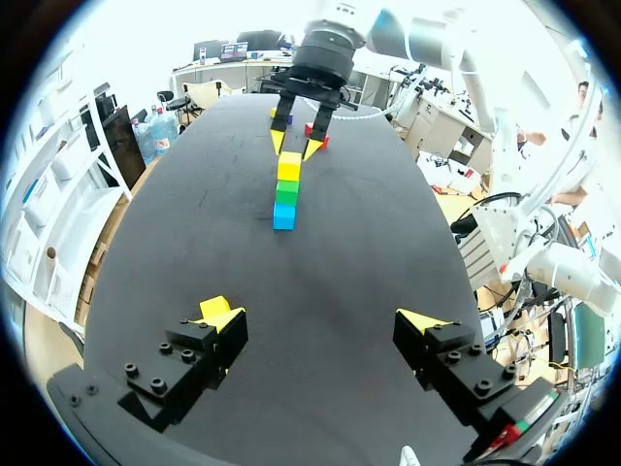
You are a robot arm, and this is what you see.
how much farther the spot at <446, 149> is than the spot at <371, 252>:
140 cm
extra depth of the spot at <492, 211> over the spot at <402, 295>:
19 cm
the spot at <159, 324> depth from viewpoint:
19 cm
the spot at <172, 342> camera range:
6 cm
